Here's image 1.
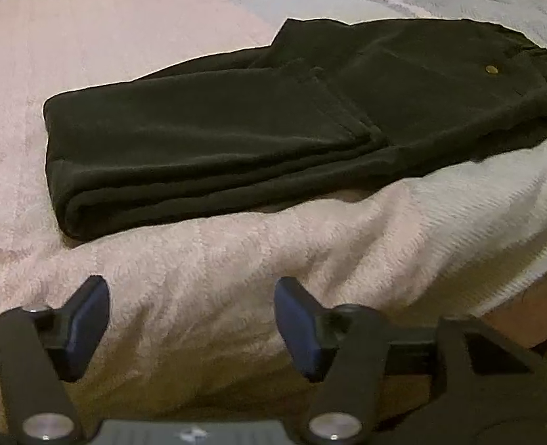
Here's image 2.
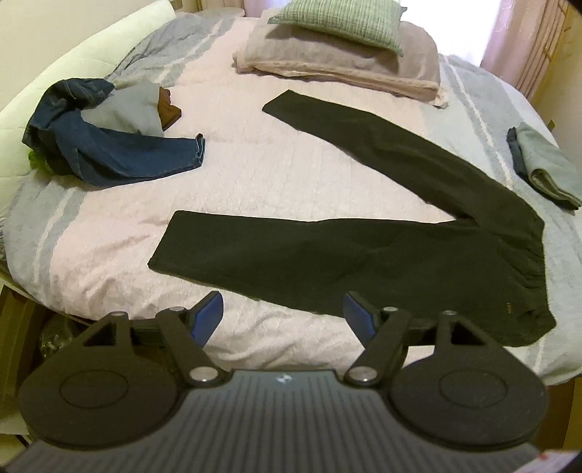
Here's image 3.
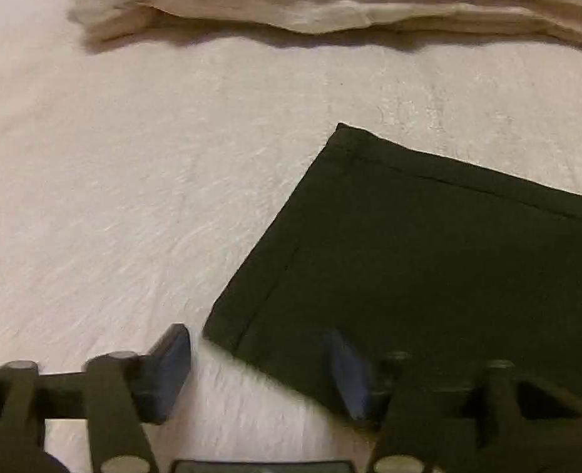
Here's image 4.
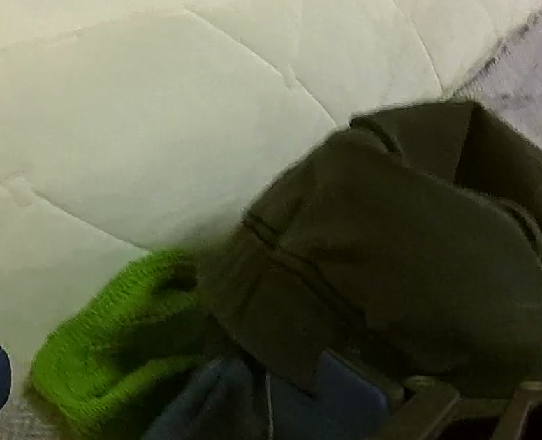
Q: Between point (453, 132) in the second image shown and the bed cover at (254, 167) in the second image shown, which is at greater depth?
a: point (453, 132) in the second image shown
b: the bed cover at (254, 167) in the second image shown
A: a
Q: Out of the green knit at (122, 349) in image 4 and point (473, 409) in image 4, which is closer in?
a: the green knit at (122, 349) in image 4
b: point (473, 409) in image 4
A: b
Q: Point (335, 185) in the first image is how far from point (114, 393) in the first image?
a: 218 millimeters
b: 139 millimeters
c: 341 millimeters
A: a
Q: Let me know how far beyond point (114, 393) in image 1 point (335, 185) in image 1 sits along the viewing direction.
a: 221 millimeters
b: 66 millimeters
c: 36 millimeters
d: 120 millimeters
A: b
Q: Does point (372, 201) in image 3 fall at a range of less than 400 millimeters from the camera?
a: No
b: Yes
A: b
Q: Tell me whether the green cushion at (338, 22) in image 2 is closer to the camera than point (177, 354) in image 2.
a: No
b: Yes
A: a
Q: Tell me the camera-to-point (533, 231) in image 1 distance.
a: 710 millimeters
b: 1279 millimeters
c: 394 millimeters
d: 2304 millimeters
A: c
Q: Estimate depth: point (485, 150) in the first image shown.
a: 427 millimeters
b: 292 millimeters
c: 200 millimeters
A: a
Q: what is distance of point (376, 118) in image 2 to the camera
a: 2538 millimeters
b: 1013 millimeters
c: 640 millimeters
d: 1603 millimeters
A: c
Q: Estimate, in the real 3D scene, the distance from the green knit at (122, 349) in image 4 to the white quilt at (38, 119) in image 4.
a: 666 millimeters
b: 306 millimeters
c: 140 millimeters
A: c
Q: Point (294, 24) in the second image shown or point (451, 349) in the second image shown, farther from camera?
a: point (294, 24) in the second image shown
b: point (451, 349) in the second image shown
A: a
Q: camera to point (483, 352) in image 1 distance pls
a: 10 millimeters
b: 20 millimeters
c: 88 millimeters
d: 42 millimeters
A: c
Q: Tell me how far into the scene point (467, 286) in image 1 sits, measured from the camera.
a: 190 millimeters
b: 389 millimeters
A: b
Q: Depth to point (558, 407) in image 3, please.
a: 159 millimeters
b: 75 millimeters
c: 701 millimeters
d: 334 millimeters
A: b
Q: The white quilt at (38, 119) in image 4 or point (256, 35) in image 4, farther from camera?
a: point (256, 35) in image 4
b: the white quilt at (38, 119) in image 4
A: a
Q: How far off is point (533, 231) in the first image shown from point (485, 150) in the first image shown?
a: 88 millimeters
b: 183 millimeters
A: a
